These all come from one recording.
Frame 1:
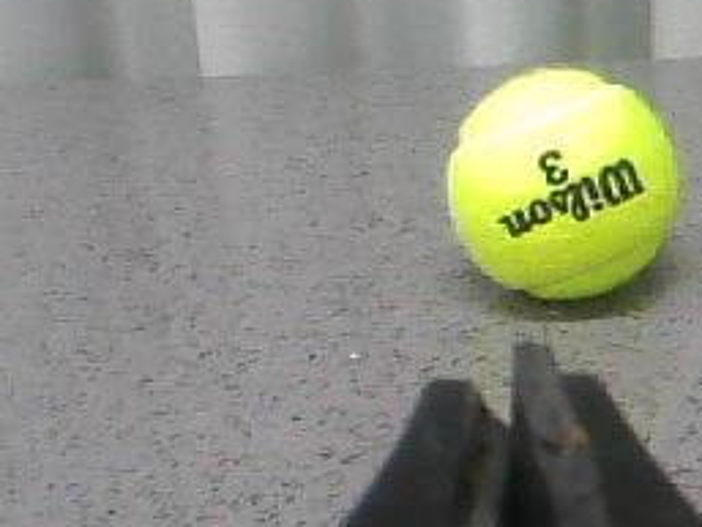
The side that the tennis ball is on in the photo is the right.
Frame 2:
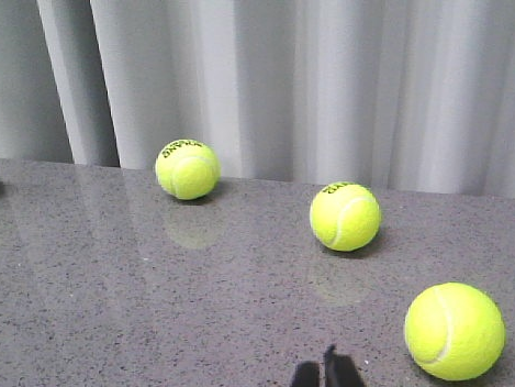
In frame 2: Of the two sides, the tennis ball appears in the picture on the right.
